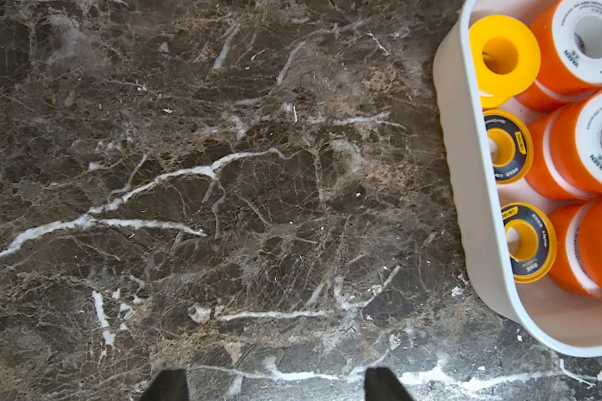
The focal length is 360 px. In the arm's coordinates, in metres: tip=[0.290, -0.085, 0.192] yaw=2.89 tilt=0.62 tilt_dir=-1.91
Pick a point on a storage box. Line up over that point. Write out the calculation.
Storage box: at (598, 339)
Where the gripper would land: (259, 290)
Offset right in the image ~ 0.217 m
Offset up in the image ~ -0.025 m
Image right, in the arm's axes = (cos(yaw), sin(yaw)) = (cos(2.89), sin(2.89)) = (-0.969, 0.249)
Image up, in the arm's axes = (-sin(yaw), cos(yaw)) = (-0.249, -0.969)
Move = offset right * image right + offset up * image up = 0.217 * (-0.969, 0.249) + (-0.025) * (-0.249, -0.969) = (-0.204, 0.078) m
Goal = tip + move = (0.290, -0.085) + (-0.204, 0.078) = (0.086, -0.007) m
Length of the move = sqrt((-0.204)**2 + 0.078**2) = 0.218 m
Lined up before moving (within 0.02 m)? 0.218 >= 0.02, so no
